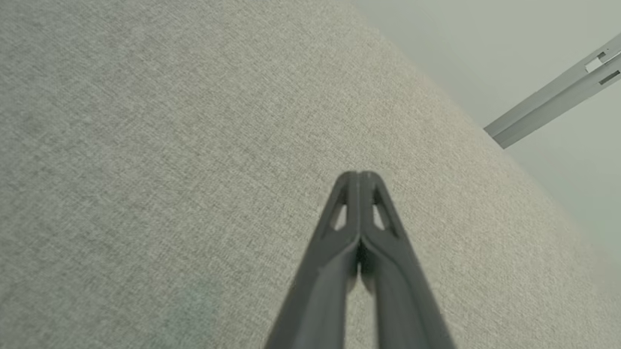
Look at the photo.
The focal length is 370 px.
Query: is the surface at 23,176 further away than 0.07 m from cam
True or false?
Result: true
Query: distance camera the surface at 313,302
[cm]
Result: 6.5
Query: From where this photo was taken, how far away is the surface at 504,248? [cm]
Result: 28.2
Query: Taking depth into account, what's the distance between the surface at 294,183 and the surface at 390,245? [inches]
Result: 5.0
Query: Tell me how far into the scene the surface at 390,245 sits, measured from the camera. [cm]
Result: 7.5
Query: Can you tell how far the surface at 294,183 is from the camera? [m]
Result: 0.199
